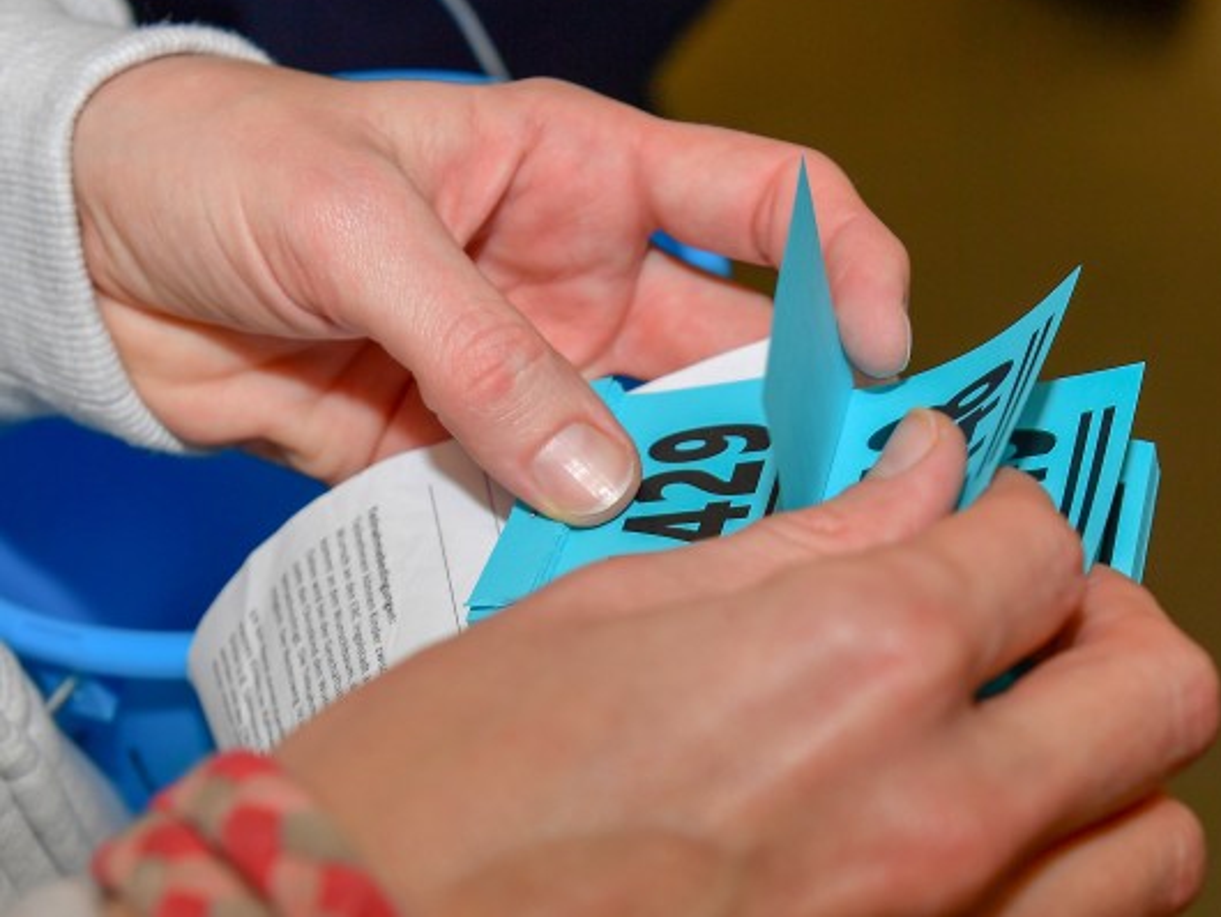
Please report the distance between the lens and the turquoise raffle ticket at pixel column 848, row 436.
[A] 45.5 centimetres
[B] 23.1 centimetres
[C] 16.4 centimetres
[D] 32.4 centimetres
[D] 32.4 centimetres

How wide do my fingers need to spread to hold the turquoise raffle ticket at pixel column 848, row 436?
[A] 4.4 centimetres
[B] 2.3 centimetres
[A] 4.4 centimetres

